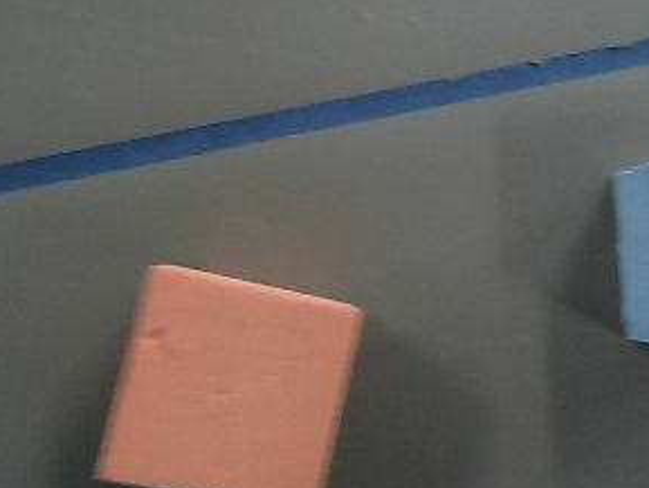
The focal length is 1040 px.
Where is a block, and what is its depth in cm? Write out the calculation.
Location: (230, 403)
Edge pixels: (123, 368), (340, 416)
Size in the image = sqrt((340 - 123)^2 + (416 - 368)^2) = 222 px
Real size ≈ 6.4 cm
Depth = focal length * real size / size in the image = 1040 * 6.4 / 222 = 30.0 cm
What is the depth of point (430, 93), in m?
0.37
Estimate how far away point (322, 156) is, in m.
0.37
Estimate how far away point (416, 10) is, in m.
0.38
